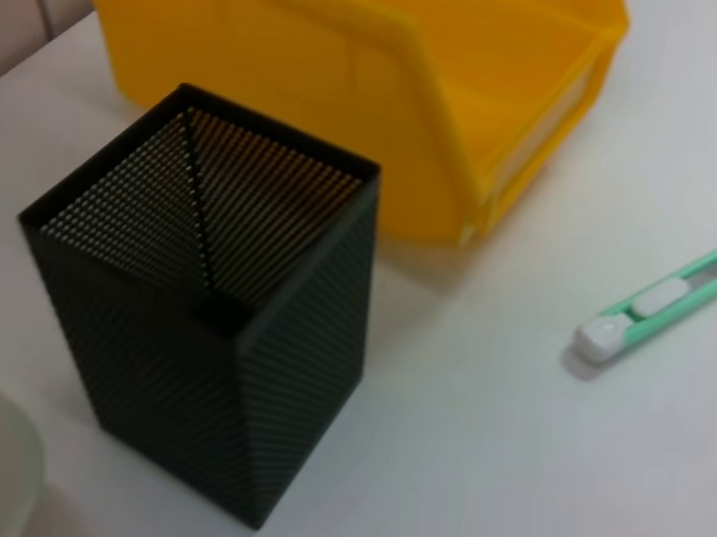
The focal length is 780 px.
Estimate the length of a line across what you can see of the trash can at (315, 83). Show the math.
Actual span ~ 23.1 cm
Opposite edges: (116, 83), (602, 83)
Apparent span = 602 - 116 = 486 px
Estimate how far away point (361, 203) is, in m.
0.210
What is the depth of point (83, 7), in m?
0.470
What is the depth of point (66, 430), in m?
0.283
